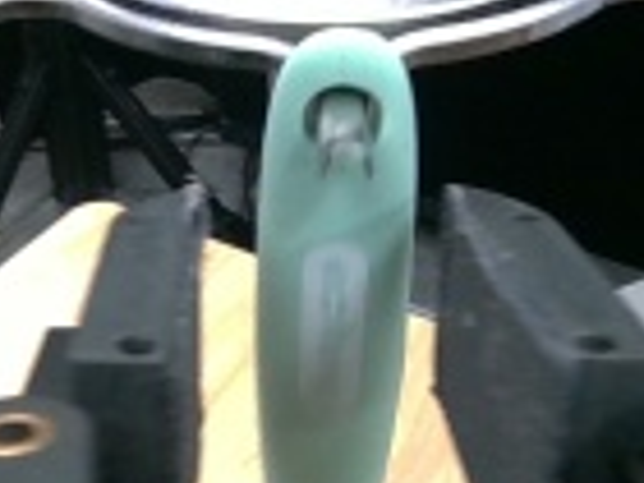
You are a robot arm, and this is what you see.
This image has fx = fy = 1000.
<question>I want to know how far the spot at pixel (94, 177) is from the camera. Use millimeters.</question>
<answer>1740 millimeters.</answer>
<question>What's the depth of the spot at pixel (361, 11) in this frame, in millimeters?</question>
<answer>114 millimeters.</answer>
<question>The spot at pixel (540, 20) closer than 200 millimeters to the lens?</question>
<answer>Yes.</answer>
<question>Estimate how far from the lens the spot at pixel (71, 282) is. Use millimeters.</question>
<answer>669 millimeters.</answer>
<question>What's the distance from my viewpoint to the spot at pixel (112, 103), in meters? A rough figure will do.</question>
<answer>1.61 meters.</answer>
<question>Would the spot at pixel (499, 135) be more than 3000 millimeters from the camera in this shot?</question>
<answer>No.</answer>
